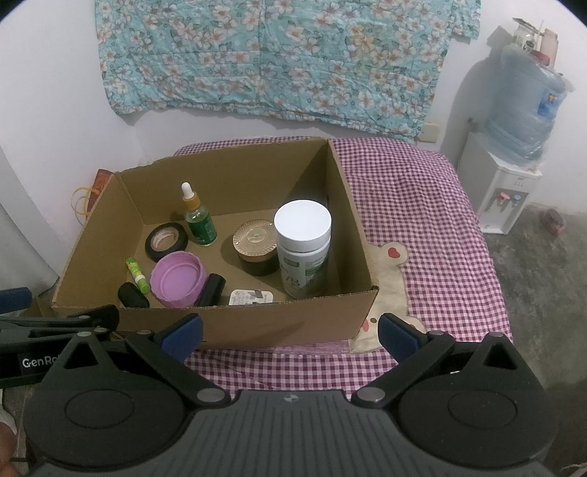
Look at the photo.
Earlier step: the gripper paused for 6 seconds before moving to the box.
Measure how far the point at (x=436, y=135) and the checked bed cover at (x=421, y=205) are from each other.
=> 71.4 centimeters
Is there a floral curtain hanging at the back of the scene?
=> Yes, there is.
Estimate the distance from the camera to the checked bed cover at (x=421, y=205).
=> 37.4 centimeters
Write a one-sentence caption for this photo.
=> A robot gripper is positioned in front of an open cardboard box holding bottles, tape and other small items on a checked cloth.
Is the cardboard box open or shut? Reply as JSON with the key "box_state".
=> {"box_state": "open"}
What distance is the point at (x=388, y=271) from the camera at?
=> 30.8 centimeters
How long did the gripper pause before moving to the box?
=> The gripper paused for 6 seconds.
